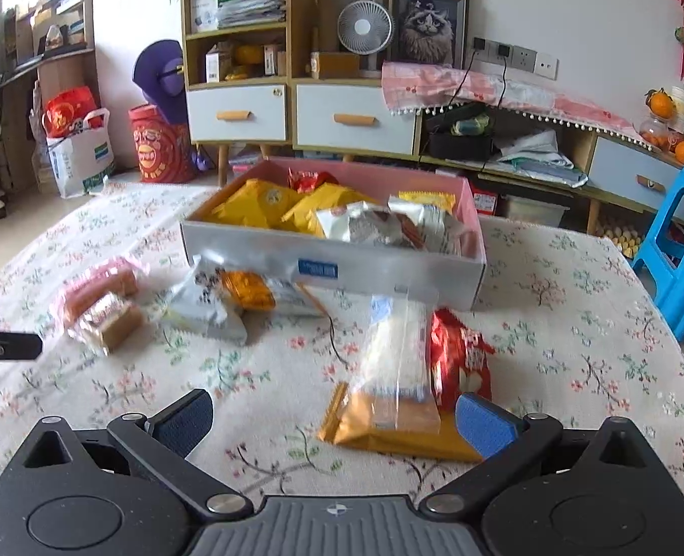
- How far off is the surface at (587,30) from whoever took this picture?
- 87.5 centimeters
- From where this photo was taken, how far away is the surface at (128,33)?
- 122.8 centimeters
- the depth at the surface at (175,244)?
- 36.8 centimeters
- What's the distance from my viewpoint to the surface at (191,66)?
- 105.6 centimeters
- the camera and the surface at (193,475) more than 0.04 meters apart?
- yes
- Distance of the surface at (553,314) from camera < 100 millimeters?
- no
